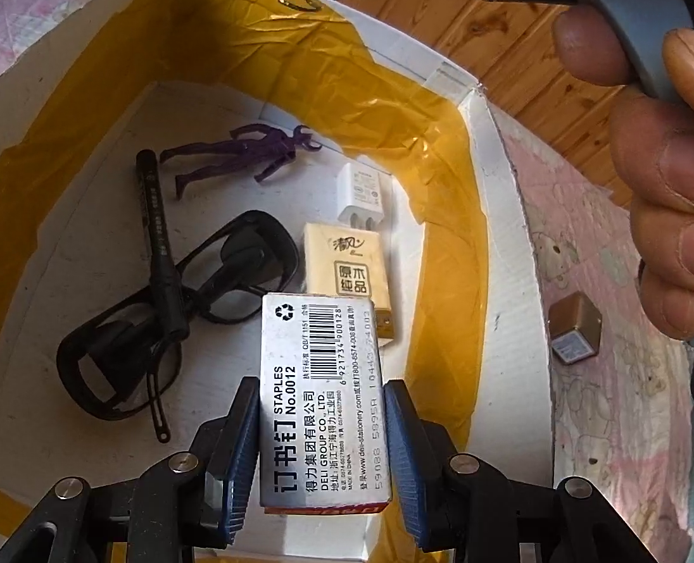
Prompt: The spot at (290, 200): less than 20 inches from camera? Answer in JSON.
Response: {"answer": true}

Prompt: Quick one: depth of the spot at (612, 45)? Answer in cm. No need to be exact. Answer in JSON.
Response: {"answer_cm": 5}

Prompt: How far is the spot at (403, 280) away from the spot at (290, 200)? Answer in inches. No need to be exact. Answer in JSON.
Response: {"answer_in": 4}

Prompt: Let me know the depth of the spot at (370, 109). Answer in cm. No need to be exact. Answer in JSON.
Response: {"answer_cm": 27}

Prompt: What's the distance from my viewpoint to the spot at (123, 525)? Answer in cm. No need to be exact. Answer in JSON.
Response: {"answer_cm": 6}

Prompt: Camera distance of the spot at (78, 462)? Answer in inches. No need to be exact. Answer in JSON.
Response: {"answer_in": 6}

